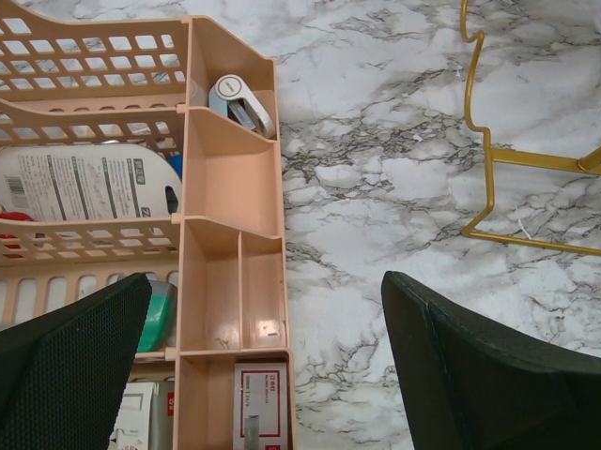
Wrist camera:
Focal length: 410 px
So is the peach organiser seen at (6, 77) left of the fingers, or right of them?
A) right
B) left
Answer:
B
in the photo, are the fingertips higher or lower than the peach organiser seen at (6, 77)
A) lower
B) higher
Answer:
A
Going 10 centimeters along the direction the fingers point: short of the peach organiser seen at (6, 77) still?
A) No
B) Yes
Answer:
B
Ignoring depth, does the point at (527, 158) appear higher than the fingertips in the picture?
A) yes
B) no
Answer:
A
